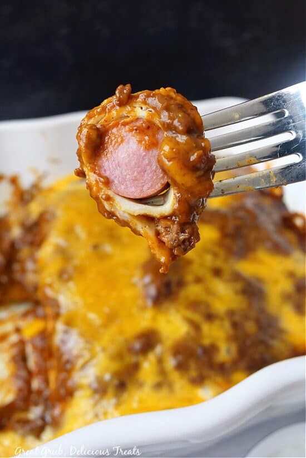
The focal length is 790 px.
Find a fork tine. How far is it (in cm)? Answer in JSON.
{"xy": [257, 155], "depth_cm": 23.3}
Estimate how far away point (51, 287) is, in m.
0.31
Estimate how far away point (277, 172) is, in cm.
23.1
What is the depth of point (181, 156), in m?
0.21
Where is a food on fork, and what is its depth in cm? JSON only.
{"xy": [149, 166], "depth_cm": 21.9}
